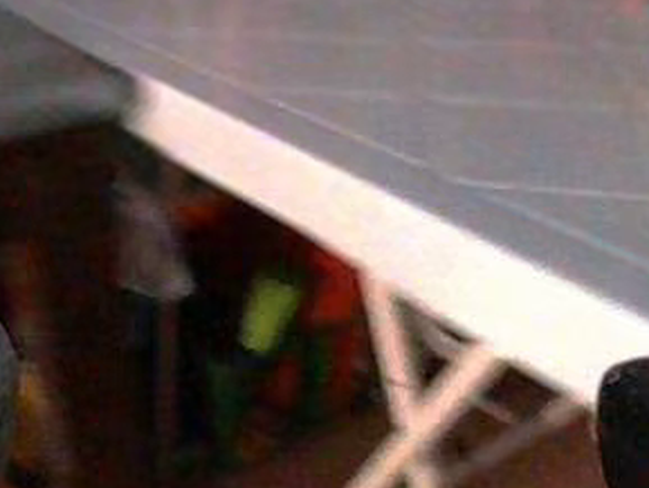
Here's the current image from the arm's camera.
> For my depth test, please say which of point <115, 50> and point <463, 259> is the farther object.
Point <115, 50>.
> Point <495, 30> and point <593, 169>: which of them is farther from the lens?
Point <495, 30>.
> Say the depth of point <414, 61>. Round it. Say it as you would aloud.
Fifty-three centimetres.
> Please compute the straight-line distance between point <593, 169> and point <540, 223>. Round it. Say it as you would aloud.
Six centimetres.
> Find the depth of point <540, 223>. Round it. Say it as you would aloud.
Thirty-five centimetres.
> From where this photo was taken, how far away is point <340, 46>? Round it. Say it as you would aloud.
Fifty-six centimetres.
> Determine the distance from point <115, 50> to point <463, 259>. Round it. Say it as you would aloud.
Thirty-one centimetres.
